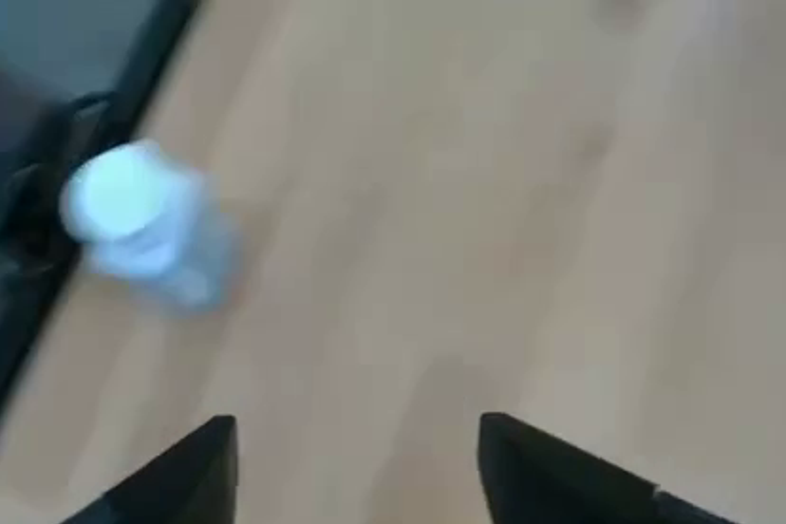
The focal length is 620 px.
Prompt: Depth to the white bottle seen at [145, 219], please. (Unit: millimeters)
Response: 240

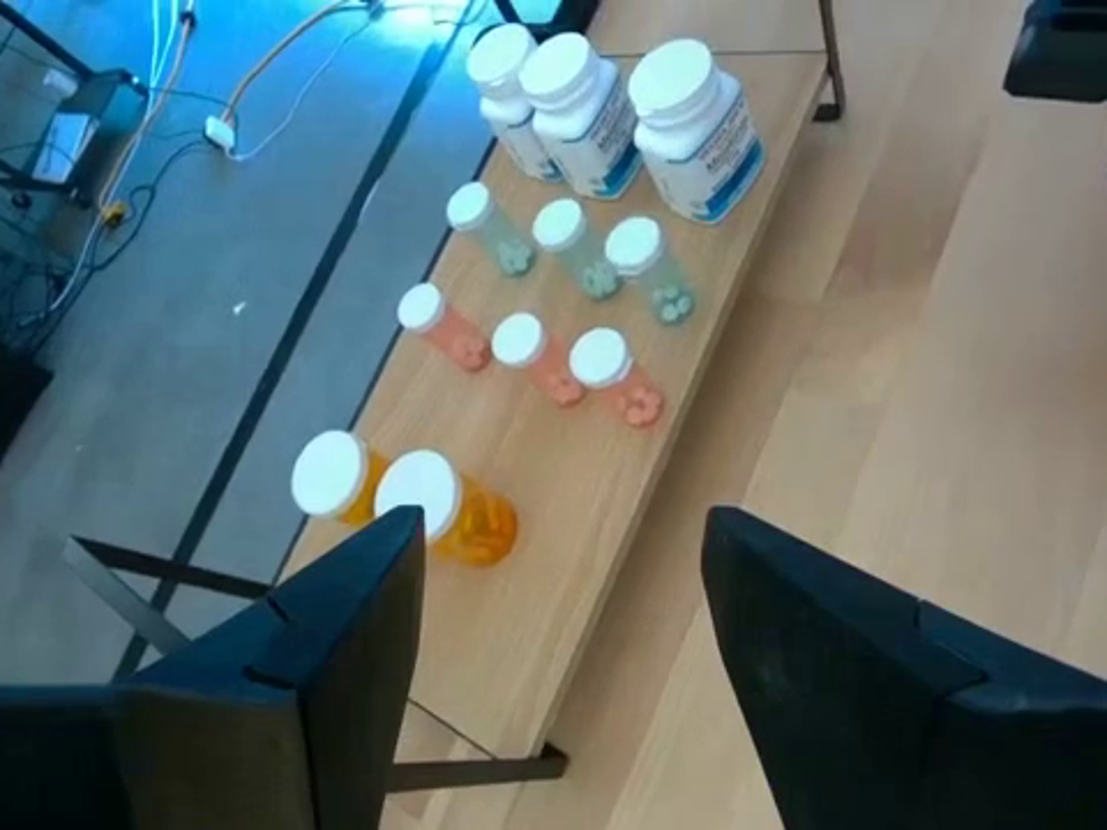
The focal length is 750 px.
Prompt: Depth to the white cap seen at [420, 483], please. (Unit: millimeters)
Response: 344

